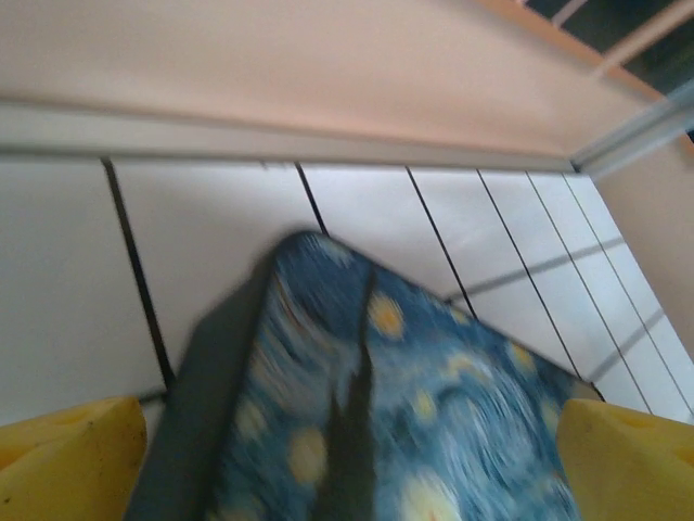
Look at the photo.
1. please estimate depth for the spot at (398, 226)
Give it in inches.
I'd estimate 10.9in.
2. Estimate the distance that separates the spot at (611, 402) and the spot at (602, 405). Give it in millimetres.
I get 330mm.
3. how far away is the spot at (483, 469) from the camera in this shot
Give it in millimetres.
Depth: 126mm.
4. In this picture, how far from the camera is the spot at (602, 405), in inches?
Around 3.3in.
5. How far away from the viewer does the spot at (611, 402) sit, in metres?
0.354m, roughly.
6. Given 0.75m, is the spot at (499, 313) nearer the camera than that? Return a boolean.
true
